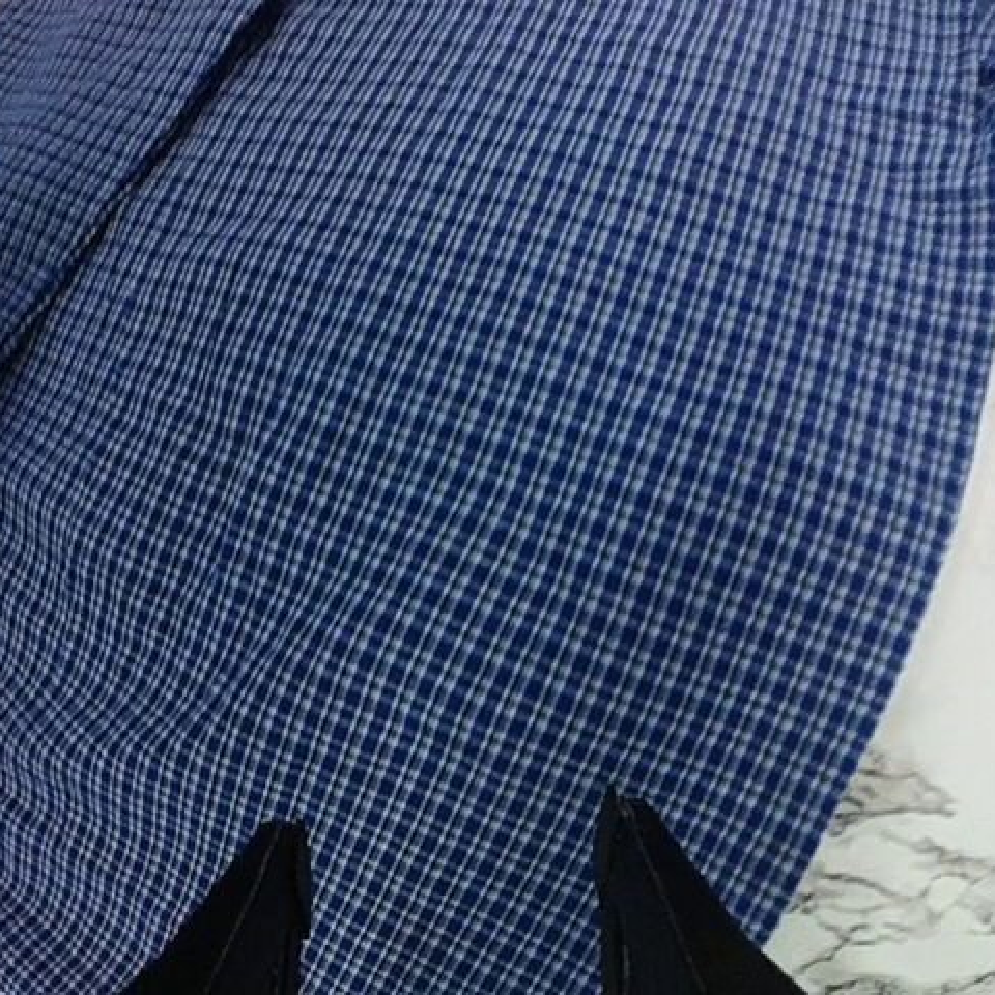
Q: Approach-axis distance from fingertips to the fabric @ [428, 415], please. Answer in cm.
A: Approx. 10.1 centimetres.
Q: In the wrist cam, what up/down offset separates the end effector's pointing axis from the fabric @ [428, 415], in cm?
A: Roughly 2.9 centimetres up.
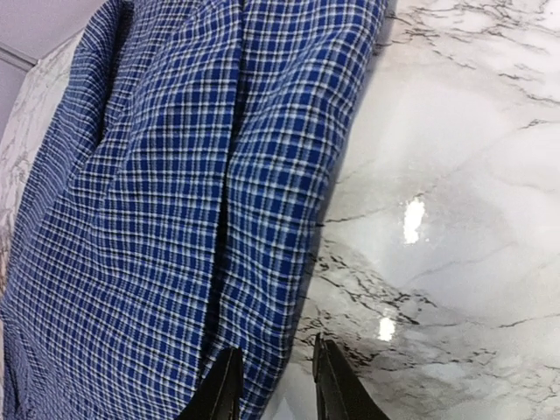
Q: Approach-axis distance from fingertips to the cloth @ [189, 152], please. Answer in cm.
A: Approx. 5.7 centimetres.
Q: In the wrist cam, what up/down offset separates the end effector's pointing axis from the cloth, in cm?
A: Roughly 5.5 centimetres up.
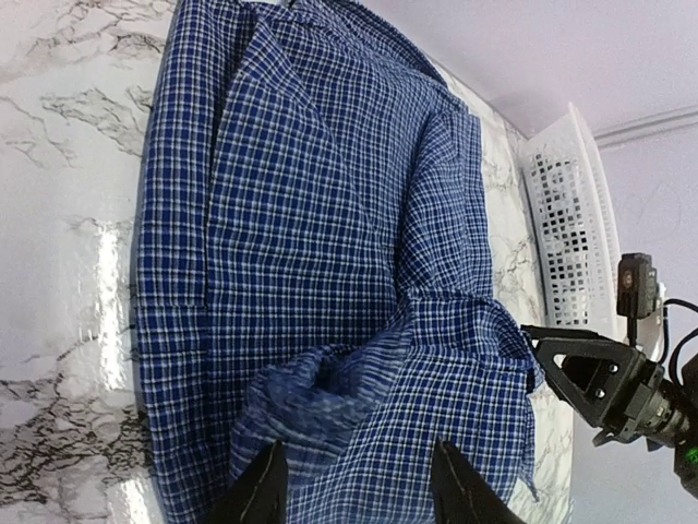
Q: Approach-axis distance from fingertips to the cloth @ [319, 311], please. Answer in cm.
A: Approx. 9.4 centimetres.
